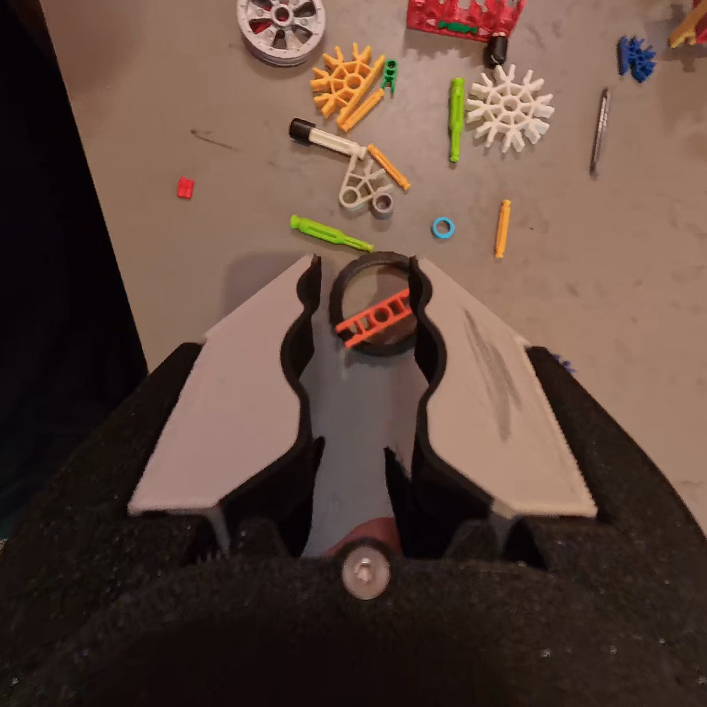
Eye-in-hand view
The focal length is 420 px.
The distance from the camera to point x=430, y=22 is 172 mm.
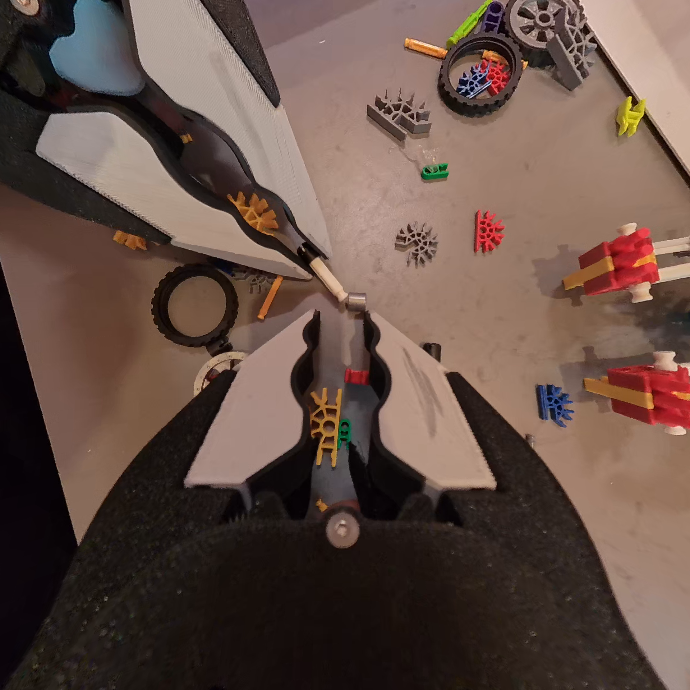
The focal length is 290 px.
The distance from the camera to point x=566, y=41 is 157 mm.
